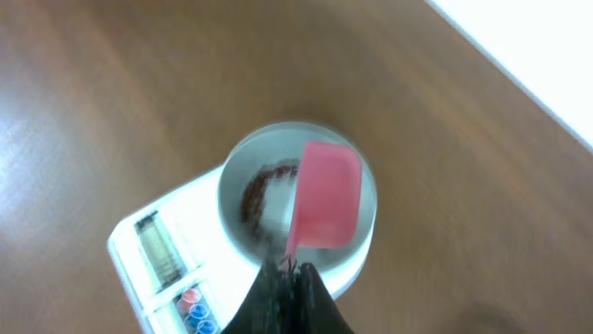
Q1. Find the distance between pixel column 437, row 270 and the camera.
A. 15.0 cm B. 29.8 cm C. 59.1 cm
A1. B

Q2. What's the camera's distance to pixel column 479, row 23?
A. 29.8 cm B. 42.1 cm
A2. B

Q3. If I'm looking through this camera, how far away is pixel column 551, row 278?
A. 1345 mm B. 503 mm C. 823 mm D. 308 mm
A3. D

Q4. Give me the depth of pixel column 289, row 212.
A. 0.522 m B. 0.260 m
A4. B

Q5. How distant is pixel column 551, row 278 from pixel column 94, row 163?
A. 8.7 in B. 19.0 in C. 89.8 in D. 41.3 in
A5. B

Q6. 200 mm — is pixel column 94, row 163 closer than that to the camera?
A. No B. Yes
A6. A

